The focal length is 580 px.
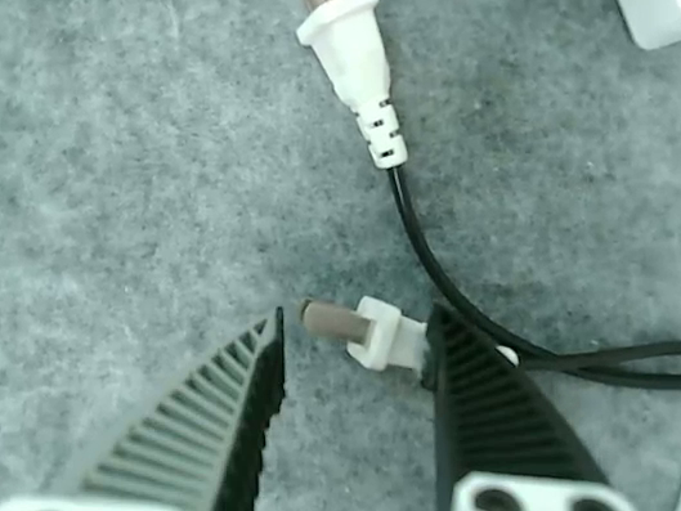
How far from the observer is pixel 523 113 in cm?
12.7

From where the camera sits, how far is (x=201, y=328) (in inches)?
5.15

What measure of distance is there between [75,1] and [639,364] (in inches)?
5.80

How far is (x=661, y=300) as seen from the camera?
0.138 m

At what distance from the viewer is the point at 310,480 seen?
0.140 metres

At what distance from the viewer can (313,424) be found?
137mm

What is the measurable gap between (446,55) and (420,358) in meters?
0.065

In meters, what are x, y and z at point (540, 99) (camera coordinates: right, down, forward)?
(0.044, -0.034, 0.127)

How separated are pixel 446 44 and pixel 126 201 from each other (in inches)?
2.98

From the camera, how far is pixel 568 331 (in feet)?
0.454

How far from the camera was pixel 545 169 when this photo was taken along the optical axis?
5.11 inches

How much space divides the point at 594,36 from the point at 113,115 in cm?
10.4

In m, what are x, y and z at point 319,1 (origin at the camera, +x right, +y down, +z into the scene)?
(-0.004, -0.051, 0.115)

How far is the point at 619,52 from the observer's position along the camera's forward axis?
12.7 centimetres

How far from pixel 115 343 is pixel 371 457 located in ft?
0.210

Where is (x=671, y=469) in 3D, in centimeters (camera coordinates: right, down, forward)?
(8.2, 5.3, 14.7)

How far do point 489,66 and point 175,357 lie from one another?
94 mm

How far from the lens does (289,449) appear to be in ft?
0.453
